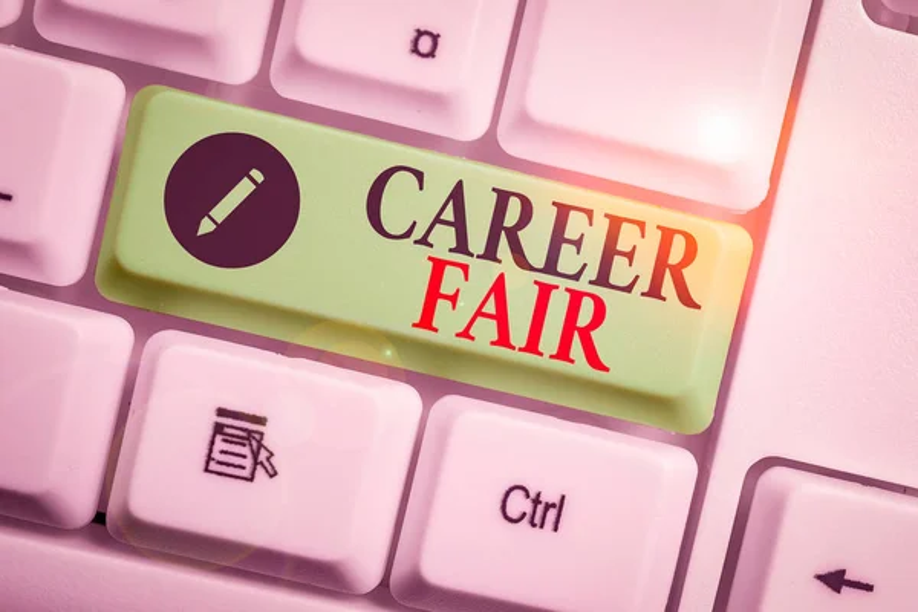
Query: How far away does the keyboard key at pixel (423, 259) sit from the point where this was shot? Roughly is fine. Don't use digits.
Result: Ten centimetres
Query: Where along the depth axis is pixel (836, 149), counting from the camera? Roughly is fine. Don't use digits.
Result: Ten centimetres
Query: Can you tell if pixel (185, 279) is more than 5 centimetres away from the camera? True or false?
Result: True
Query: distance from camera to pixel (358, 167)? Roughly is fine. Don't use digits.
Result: Ten centimetres
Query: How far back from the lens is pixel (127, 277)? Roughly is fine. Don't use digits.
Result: Ten centimetres
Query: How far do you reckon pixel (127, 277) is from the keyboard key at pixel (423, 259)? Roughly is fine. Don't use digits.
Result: Two centimetres
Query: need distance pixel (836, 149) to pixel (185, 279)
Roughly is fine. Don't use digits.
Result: Five centimetres
